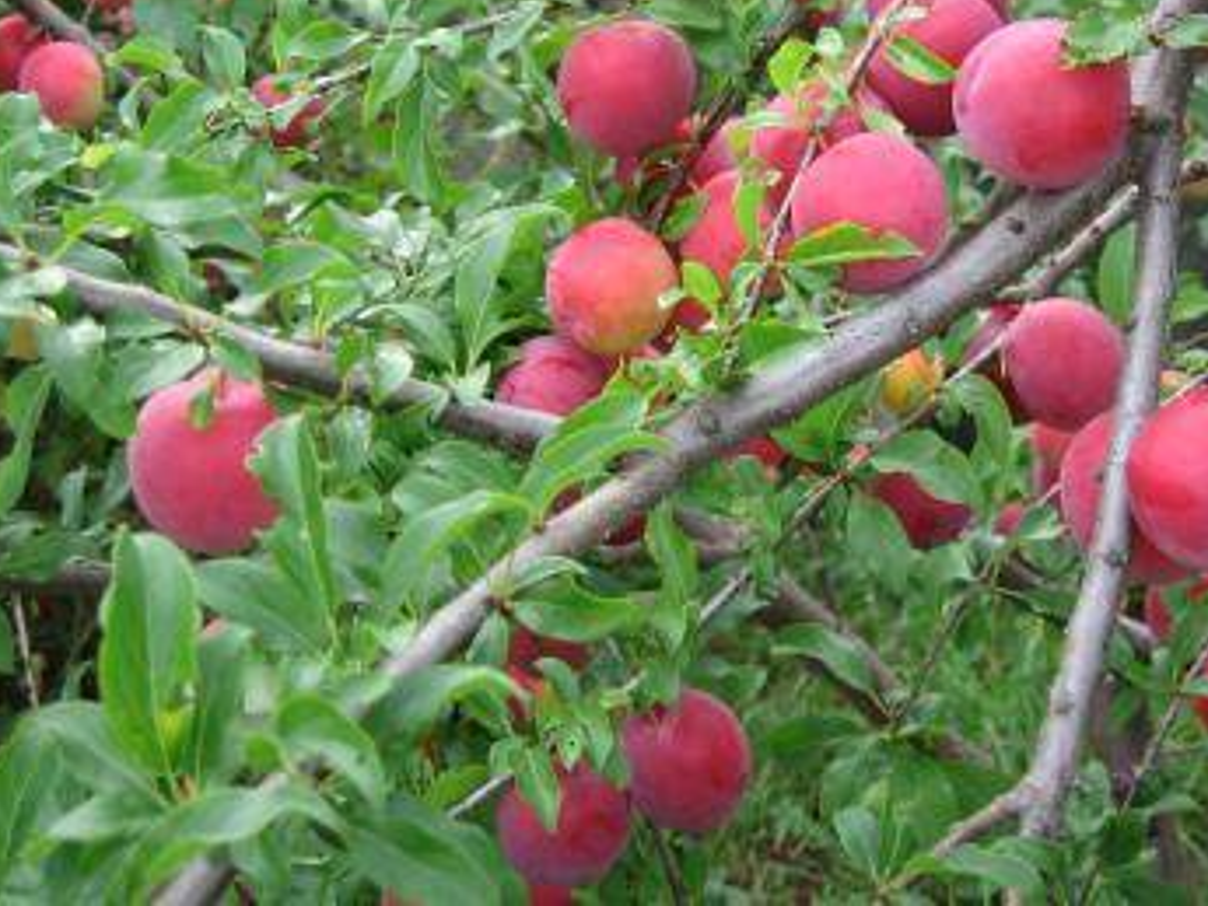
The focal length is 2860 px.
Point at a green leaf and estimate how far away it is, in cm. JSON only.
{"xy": [148, 648], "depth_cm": 53.8}
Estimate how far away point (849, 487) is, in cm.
77.0
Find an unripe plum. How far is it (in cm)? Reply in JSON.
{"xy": [201, 463], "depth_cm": 70.6}
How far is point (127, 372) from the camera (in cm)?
67.1
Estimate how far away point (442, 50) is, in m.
0.758
